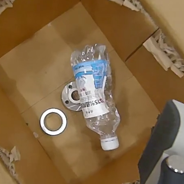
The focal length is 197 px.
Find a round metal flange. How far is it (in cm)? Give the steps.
Position in the image: (70, 96)
Endpoints: (67, 83), (73, 111)
Span in pixels = √((73 - 67)² + (111 - 83)²) = 29 px
Physical span ≈ 5.3 cm
Depth = focal length · physical span / span in pixels = 197 · 5.3 / 29 = 36.0 cm
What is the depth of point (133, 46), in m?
0.298
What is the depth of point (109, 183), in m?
0.290
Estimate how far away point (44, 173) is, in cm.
30.6
